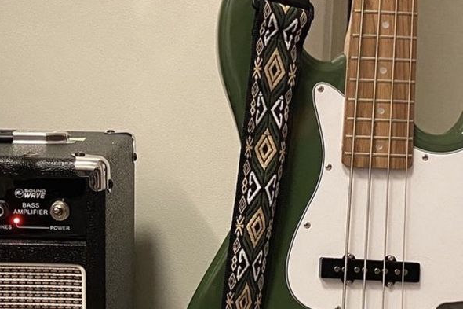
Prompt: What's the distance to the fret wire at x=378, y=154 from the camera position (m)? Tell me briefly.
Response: Looks like 1.144 m.

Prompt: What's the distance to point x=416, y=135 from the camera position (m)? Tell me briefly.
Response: Looks like 1.152 m.

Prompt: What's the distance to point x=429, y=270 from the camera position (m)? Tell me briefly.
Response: Looks like 1.150 m.

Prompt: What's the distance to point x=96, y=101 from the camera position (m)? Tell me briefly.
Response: Looks like 1.417 m.

